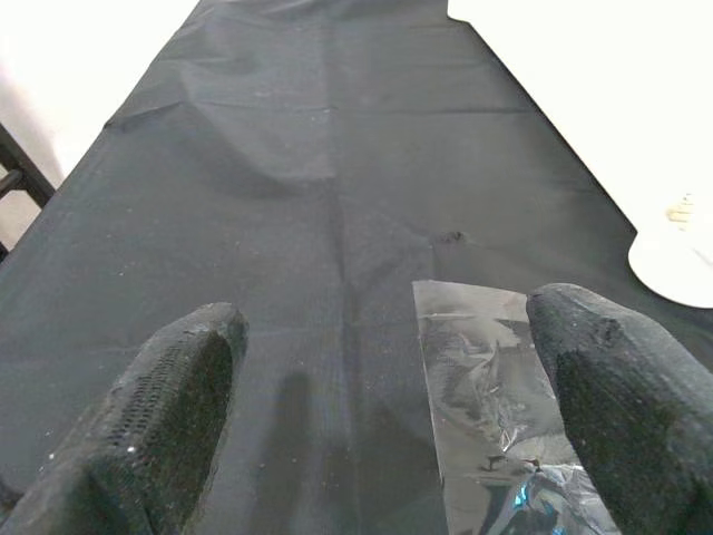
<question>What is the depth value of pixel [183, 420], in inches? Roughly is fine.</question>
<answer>approximately 3 inches</answer>
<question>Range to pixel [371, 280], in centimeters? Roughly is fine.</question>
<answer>approximately 24 centimeters</answer>
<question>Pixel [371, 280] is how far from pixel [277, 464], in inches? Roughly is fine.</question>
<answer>approximately 4 inches</answer>
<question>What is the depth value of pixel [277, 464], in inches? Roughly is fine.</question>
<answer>approximately 7 inches</answer>
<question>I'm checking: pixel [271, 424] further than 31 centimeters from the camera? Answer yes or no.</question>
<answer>no</answer>
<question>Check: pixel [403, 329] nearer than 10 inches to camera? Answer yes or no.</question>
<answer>yes</answer>
